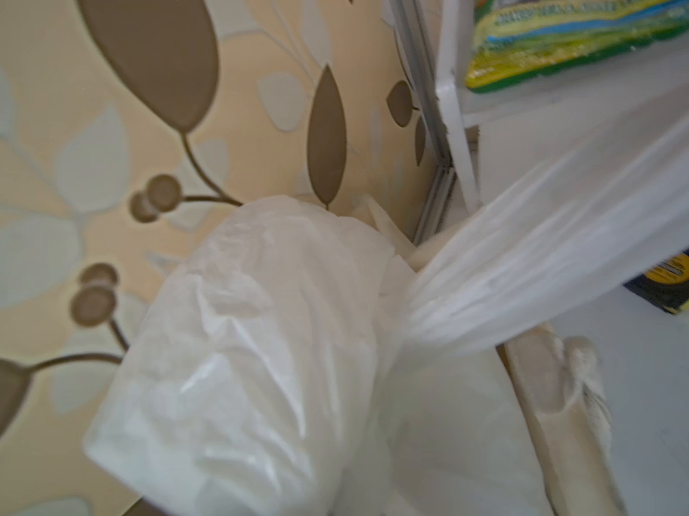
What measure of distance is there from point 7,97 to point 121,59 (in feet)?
0.230

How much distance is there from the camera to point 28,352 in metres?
0.171

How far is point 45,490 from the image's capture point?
0.186 m

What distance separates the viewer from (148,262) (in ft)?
0.722

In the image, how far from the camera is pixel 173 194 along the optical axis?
22.9 cm

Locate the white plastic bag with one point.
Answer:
[246,357]

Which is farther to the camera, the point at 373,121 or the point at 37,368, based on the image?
the point at 373,121

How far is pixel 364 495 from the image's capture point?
3.65 inches

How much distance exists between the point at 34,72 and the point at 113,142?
0.158 ft

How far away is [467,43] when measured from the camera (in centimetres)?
21.2

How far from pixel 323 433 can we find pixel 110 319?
0.694 feet

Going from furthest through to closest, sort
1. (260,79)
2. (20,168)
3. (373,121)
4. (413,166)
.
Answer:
(413,166) > (373,121) > (260,79) > (20,168)

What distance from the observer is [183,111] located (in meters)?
0.228

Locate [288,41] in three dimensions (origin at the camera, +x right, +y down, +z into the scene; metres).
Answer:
(-0.061, -0.216, 0.302)

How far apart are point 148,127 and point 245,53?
0.118 meters

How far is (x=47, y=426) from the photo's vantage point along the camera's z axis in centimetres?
18.3

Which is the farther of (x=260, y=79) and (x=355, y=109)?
(x=355, y=109)

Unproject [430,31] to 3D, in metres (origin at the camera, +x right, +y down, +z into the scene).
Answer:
(0.134, -0.334, 0.463)
